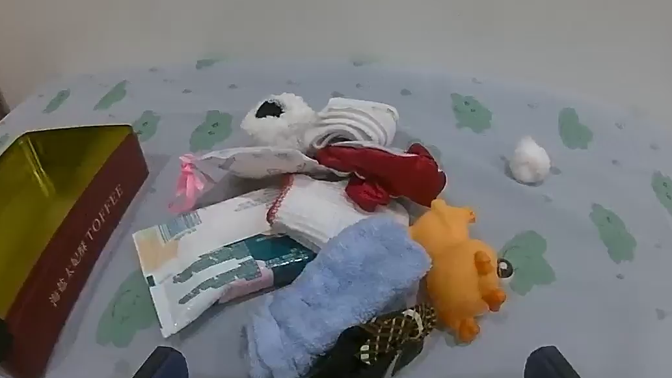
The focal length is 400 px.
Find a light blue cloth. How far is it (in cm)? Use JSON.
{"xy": [371, 263], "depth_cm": 22.0}
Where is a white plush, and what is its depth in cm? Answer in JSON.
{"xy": [529, 163], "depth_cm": 32.4}
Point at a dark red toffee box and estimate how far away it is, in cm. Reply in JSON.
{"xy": [17, 251], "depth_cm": 26.8}
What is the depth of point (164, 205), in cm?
30.5
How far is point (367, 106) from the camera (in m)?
0.305
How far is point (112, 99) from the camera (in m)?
0.437
